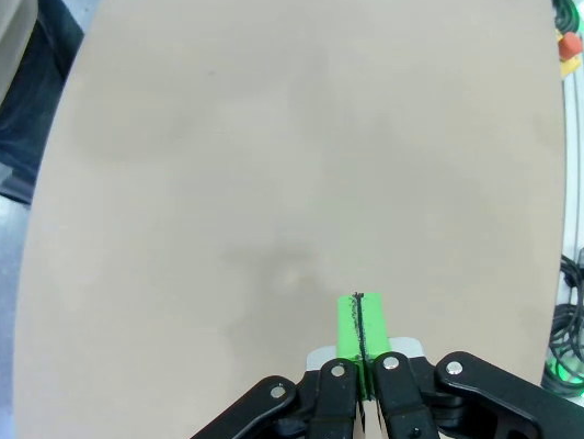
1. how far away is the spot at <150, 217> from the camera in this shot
About 37.9 cm.
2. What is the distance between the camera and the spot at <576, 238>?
I'd estimate 48.7 cm.
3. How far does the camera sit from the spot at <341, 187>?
Estimated at 38.2 cm.
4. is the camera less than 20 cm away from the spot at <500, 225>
no
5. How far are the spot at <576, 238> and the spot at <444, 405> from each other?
It's about 54.9 cm.
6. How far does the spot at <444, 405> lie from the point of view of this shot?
The spot at <444, 405> sits about 9.7 cm away.
